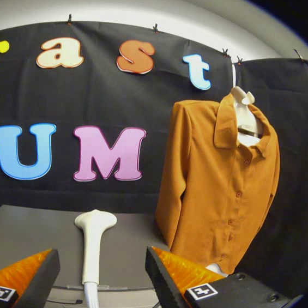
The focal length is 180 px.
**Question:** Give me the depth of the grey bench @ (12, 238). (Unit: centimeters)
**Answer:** 30

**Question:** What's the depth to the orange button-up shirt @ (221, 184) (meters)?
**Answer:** 0.44

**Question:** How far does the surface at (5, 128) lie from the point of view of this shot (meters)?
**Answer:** 0.64

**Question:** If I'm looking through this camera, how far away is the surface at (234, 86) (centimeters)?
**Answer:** 118

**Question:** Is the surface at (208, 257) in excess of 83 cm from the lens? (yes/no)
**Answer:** no

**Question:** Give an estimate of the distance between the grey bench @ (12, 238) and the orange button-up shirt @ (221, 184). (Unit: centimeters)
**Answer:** 57

